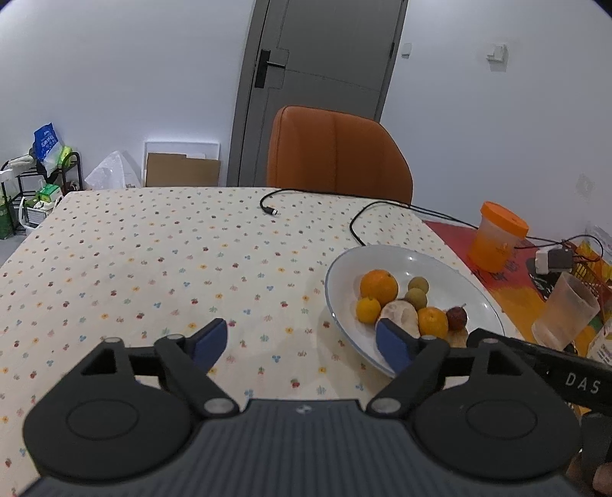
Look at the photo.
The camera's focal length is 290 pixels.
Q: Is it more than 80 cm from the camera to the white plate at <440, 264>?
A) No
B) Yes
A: A
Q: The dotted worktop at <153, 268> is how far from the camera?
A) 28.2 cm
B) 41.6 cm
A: A
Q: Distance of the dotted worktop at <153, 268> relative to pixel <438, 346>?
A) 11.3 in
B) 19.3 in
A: A
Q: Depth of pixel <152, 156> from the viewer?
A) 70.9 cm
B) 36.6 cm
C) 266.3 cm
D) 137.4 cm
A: D
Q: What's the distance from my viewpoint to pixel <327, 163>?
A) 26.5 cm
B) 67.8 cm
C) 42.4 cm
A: B
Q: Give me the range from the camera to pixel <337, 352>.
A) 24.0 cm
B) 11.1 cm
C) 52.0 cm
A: A
